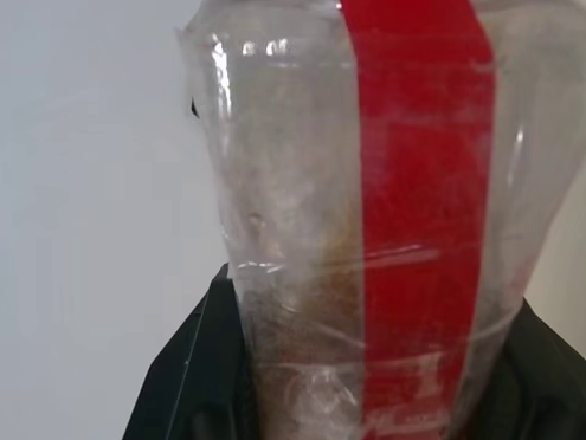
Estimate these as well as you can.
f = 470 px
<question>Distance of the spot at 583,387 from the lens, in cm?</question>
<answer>6.1</answer>
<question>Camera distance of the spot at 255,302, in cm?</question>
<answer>6.6</answer>
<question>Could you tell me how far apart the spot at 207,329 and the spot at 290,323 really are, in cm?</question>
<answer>1.2</answer>
